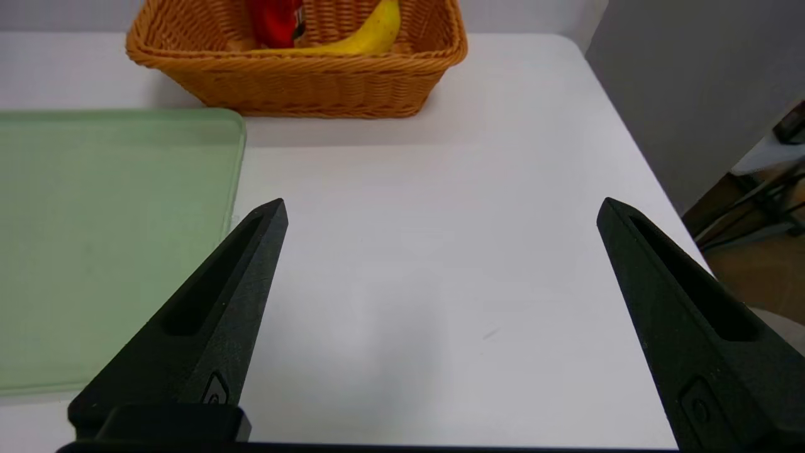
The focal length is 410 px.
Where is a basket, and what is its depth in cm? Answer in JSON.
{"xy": [188, 39], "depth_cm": 40.9}
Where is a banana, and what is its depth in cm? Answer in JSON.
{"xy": [370, 41], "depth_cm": 41.3}
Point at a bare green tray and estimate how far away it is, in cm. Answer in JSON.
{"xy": [118, 177], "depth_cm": 35.2}
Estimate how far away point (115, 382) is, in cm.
6.3
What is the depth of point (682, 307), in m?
0.08
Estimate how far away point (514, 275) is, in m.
0.33
